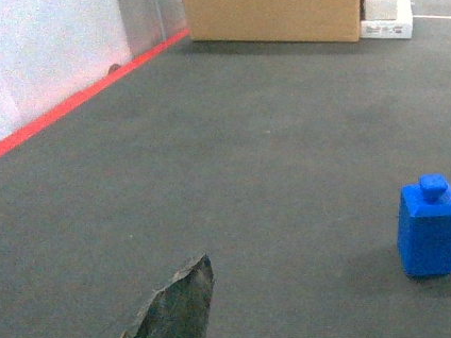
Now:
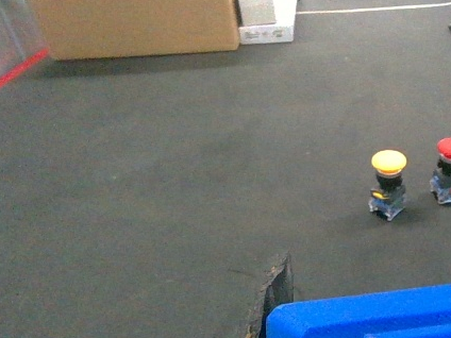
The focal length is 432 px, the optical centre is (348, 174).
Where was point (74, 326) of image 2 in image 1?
[260, 244]
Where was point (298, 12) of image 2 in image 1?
[410, 15]
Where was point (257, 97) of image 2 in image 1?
[388, 80]
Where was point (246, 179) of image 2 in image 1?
[394, 144]
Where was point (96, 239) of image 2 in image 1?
[262, 179]
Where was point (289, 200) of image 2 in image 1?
[443, 165]
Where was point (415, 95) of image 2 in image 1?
out of view
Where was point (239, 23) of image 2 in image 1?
[362, 17]
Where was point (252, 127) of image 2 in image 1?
[389, 103]
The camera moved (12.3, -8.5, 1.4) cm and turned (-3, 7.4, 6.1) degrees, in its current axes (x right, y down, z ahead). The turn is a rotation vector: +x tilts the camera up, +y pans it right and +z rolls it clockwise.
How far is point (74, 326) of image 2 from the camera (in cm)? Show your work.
In image 1: (260, 244)
Lens distortion: small
Without the rotation = (260, 244) rotated by (3, -7.4, -6.1) degrees = (208, 235)
Parallax in x = 208 - 74 = 134 px
Pixels from centre = 208 - 348 = -140 px
Depth = (focal length · move right - pixels from centre · move ahead) / parallax = (432 · 12.3 - (-140) · 1.4) / 134 = (5313.6 - (-196)) / 134 = 5509.6 / 134 = 41.1 cm
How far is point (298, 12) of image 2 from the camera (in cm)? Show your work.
In image 1: (410, 15)
Lens distortion: small
Without the rotation = (410, 15) rotated by (3, -7.4, -6.1) degrees = (336, -13)
Parallax in x = 336 - 298 = 38 px
Pixels from centre = 336 - 348 = -12 px
Depth = (focal length · move right - pixels from centre · move ahead) / parallax = (432 · 12.3 - (-12) · 1.4) / 38 = (5313.6 - (-16.8)) / 38 = 5330.4 / 38 = 140.3 cm
